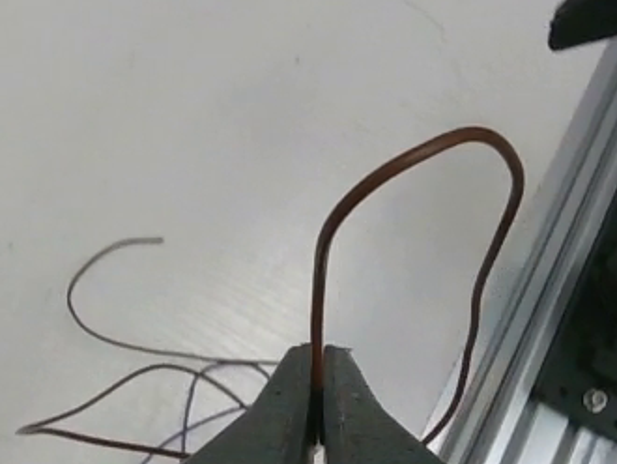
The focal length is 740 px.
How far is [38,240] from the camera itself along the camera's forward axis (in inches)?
16.40

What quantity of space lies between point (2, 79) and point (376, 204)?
0.236m

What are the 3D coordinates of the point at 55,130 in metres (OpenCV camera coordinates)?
(-0.153, -0.059, 0.439)

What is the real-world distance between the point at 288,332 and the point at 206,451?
0.338 meters

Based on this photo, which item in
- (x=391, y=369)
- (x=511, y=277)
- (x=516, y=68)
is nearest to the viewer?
(x=391, y=369)

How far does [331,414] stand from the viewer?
0.342ft

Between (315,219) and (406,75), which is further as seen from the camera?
(406,75)

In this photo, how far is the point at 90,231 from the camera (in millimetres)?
424

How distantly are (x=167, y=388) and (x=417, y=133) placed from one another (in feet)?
0.737

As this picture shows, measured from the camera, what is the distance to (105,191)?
43.2 cm

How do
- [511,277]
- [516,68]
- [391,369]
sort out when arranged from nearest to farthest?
[391,369], [511,277], [516,68]

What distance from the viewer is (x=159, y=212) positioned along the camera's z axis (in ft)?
1.425

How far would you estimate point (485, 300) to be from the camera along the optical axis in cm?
45.8

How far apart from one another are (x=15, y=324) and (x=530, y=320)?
0.307 metres

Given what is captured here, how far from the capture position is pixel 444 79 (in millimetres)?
497

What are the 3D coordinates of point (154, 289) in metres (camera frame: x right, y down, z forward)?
(-0.091, 0.034, 0.420)

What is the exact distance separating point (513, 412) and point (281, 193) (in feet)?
0.639

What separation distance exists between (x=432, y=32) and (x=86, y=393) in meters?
0.323

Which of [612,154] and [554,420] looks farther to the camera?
[612,154]

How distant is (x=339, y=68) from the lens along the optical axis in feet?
1.589

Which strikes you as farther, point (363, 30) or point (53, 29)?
point (363, 30)

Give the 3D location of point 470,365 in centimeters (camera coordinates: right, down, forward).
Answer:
(9.6, 8.2, 44.3)

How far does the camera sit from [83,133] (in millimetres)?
441
